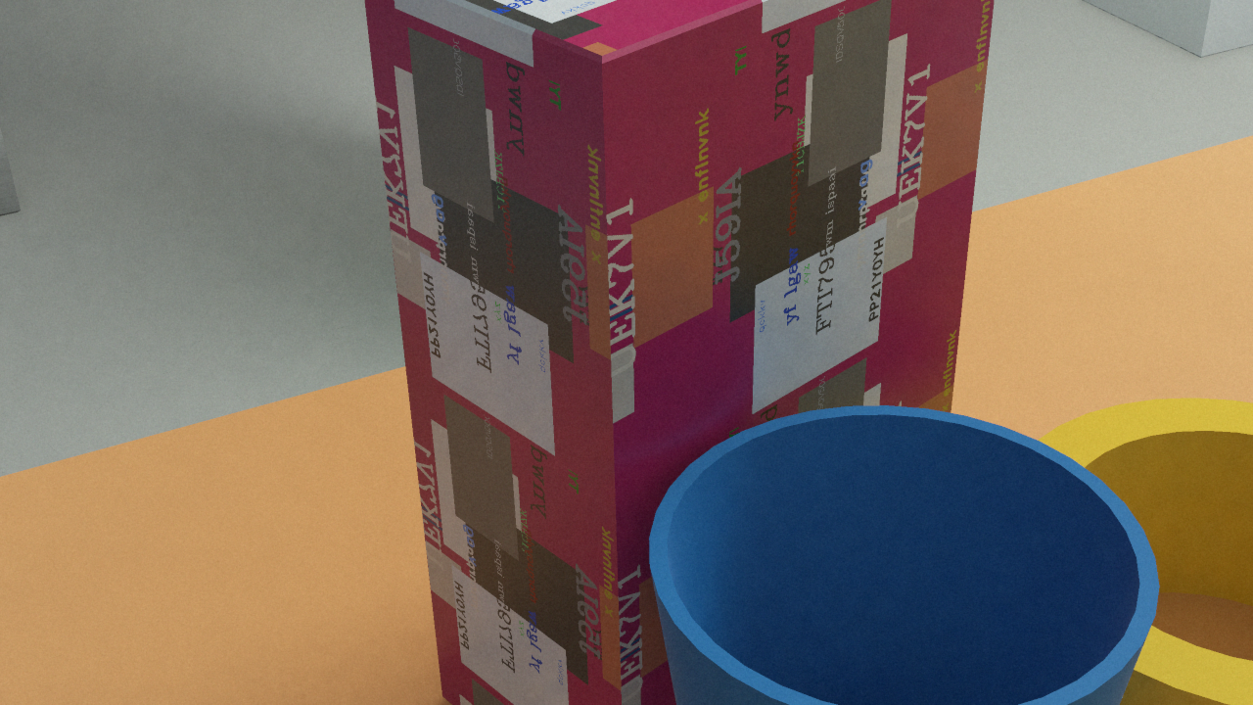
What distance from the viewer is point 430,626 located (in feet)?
1.288

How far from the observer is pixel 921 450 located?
0.304 meters

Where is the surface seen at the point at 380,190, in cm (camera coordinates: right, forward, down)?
(-31.2, 208.1, -20.5)

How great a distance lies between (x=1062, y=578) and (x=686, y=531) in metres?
0.068

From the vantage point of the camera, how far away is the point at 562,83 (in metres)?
0.250

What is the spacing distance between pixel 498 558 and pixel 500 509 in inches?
0.53

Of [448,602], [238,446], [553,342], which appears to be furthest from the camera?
[238,446]

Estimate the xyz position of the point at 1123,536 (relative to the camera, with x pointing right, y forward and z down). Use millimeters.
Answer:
(83, 274, 31)

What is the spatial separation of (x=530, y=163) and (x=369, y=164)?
1920 mm

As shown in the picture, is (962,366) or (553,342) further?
(962,366)

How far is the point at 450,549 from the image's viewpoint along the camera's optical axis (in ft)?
1.114

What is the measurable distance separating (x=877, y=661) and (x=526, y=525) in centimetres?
7.6

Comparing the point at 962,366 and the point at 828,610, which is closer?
the point at 828,610

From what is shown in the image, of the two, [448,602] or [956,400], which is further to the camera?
[956,400]

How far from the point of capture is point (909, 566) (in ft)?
1.033

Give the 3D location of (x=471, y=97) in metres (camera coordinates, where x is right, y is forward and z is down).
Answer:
(-0.025, 0.270, -0.042)

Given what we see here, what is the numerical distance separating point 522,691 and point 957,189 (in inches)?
5.33

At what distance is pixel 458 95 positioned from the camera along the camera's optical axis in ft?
0.893

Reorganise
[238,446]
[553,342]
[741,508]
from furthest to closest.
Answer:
[238,446] > [741,508] > [553,342]

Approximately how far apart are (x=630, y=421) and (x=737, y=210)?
0.040 m

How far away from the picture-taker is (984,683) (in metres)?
0.316

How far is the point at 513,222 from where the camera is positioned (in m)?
0.275

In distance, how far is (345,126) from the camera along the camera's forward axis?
7.359 feet
